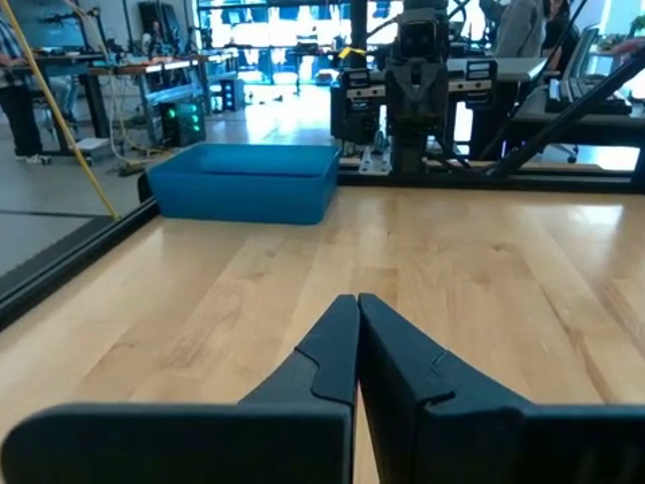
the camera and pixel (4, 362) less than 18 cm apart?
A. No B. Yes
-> A. No
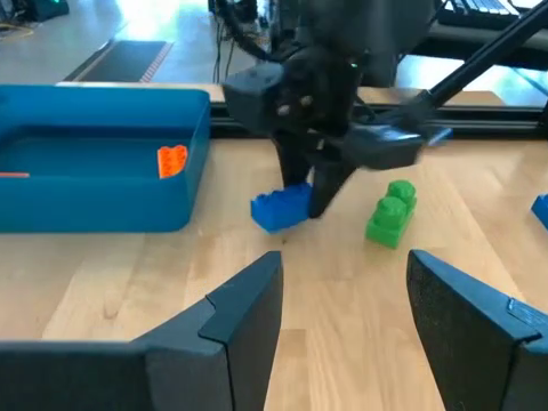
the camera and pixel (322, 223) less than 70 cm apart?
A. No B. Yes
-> B. Yes
